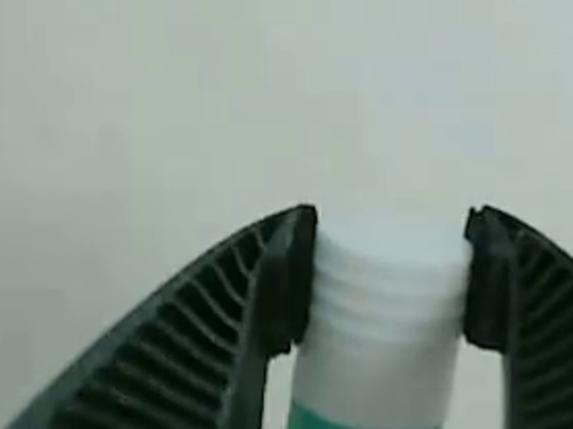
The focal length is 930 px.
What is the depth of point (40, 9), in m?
0.34
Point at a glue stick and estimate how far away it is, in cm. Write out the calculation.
Position in the image: (365, 421)
Opposite edges: (291, 398), (443, 424)
Apparent size = sqrt((443 - 291)^2 + (424 - 398)^2) = 154 px
Real size ≈ 2.2 cm
Depth = focal length * real size / apparent size = 930 * 2.2 / 154 = 13.3 cm
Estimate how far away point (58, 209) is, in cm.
32.3
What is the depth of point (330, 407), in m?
0.13
